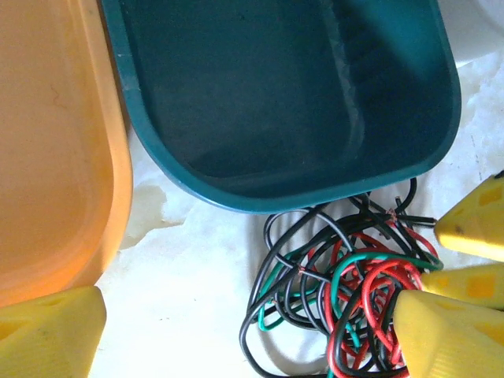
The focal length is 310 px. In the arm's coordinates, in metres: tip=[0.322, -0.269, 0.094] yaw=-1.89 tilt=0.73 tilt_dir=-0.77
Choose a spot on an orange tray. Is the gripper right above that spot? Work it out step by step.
Orange tray: pixel (65, 164)
Going straight down, the gripper lands at: (194, 281)
Gap right in the image ~ -0.067 m
Gap up in the image ~ 0.056 m
Image right, in the arm's axes = (cos(yaw), sin(yaw)) = (cos(-1.89), sin(-1.89)) = (-0.314, -0.949)
Image up, in the arm's axes = (-sin(yaw), cos(yaw)) = (0.949, -0.314)
Move = gap right * image right + gap up * image up = -0.067 * (-0.314, -0.949) + 0.056 * (0.949, -0.314) = (0.074, 0.046) m
Goal = tip + move = (0.322, -0.269) + (0.074, 0.046) = (0.396, -0.223) m
Distance to move = sqrt(0.074**2 + 0.046**2) = 0.087 m
Lined up (within 0.02 m)? 0.087 >= 0.02, so no
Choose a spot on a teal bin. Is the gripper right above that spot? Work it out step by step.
Teal bin: pixel (270, 105)
Going straight down, the gripper lands at: (194, 281)
Gap right in the image ~ 0.040 m
Gap up in the image ~ 0.104 m
Image right, in the arm's axes = (cos(yaw), sin(yaw)) = (cos(-1.89), sin(-1.89)) = (-0.314, -0.949)
Image up, in the arm's axes = (-sin(yaw), cos(yaw)) = (0.949, -0.314)
Move = gap right * image right + gap up * image up = 0.040 * (-0.314, -0.949) + 0.104 * (0.949, -0.314) = (0.086, -0.071) m
Goal = tip + move = (0.322, -0.269) + (0.086, -0.071) = (0.408, -0.340) m
Distance to move = sqrt(0.086**2 + (-0.071)**2) = 0.112 m
Lined up (within 0.02 m)? 0.112 >= 0.02, so no
